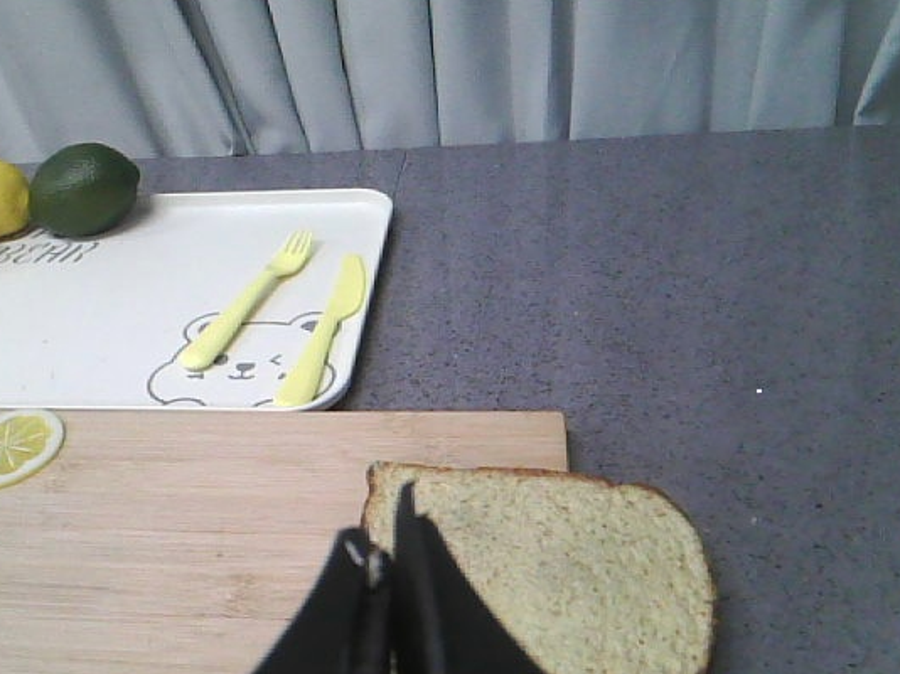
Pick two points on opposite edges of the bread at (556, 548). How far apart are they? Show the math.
Real size: about 12.8 cm
Opposite edges: (456, 469), (707, 667)
Size in pixels = sqrt((707 - 456)^2 + (667 - 469)^2) = 320 px
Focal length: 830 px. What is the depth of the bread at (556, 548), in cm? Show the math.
Distance = focal length * real size / size in pixels = 830 * 12.8 / 320 = 33.2 cm
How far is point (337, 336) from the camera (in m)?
0.519
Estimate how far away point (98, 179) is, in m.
0.625
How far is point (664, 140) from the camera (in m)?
0.698
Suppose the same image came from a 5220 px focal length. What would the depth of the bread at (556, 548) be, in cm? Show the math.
Distance = focal length * real size / size in pixels = 5220 * 12.8 / 320 = 208.8 cm
